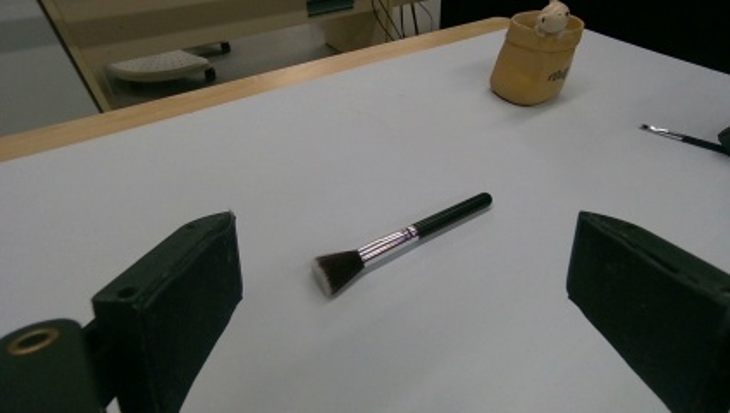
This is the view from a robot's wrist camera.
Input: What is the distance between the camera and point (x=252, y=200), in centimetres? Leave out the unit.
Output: 29.7
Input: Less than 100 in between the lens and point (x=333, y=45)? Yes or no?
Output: Yes
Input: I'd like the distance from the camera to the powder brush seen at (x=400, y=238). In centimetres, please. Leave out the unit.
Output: 25.6
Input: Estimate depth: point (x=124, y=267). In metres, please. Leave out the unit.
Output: 0.248
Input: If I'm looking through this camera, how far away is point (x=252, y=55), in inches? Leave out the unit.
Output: 77.7
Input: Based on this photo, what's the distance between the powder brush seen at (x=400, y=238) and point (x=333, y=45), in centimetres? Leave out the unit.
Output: 202.0
